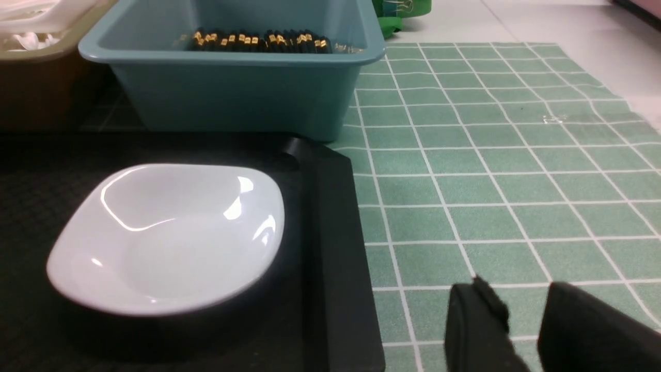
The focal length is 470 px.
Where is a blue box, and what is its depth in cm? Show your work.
Location: (233, 97)
Opposite edges: (113, 71), (359, 71)
Apparent size = 359 - 113 = 246 px
True size ~ 18.3 cm
Depth = focal length * true size / apparent size = 470 * 18.3 / 246 = 35.0 cm
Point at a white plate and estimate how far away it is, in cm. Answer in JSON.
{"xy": [165, 237], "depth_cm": 31.3}
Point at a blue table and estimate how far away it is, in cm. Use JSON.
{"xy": [490, 181], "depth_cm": 39.7}
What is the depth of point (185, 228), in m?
0.321
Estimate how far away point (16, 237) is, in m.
0.314
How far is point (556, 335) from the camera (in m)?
0.102
